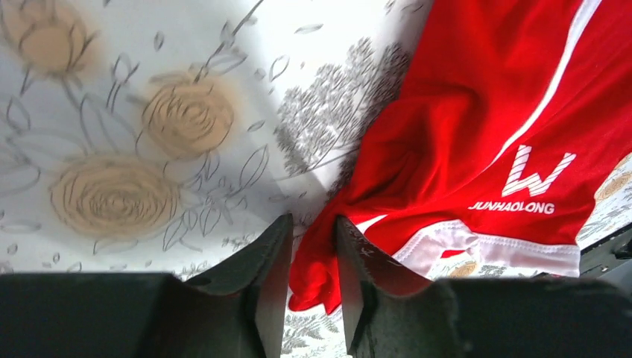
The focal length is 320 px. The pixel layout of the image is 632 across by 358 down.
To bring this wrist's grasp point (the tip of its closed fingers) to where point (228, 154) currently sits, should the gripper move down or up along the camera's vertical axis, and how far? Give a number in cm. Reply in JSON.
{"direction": "up", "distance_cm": 2.9}

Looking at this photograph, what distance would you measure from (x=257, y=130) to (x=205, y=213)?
43 millimetres

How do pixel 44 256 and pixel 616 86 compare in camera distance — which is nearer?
pixel 44 256

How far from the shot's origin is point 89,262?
12.6 centimetres

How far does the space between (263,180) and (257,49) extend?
0.169ft

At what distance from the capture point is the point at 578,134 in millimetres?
161

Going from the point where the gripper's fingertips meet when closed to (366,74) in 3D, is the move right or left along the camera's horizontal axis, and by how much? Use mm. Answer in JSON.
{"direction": "right", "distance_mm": 20}

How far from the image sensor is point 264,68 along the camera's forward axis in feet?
0.33

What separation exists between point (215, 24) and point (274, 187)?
66 millimetres

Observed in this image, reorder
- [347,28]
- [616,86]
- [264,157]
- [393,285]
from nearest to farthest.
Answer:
[393,285] → [347,28] → [264,157] → [616,86]

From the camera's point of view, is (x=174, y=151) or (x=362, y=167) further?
(x=362, y=167)

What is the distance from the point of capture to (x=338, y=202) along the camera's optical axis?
146 millimetres

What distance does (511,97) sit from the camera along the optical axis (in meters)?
0.11

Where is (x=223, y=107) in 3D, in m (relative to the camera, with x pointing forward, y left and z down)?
(0.105, 0.031, -0.025)

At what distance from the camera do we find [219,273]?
3.10 inches

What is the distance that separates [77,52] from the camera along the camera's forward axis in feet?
0.27

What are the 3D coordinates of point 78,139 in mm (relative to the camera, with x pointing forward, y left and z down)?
(95, 72, -13)

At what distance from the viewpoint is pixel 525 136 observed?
0.518 feet

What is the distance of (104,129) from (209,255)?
0.238 ft

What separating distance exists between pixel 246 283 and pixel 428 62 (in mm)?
97

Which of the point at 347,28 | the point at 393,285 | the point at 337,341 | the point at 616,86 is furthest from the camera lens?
the point at 337,341

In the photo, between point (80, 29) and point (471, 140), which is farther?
point (471, 140)

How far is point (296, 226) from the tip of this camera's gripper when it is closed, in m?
0.01

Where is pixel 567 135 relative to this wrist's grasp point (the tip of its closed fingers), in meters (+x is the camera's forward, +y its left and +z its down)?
(0.012, -0.130, -0.043)

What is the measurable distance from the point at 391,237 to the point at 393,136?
6.0 cm

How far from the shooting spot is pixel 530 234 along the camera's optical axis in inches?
7.76

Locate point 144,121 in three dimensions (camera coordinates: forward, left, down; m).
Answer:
(0.099, 0.054, -0.019)
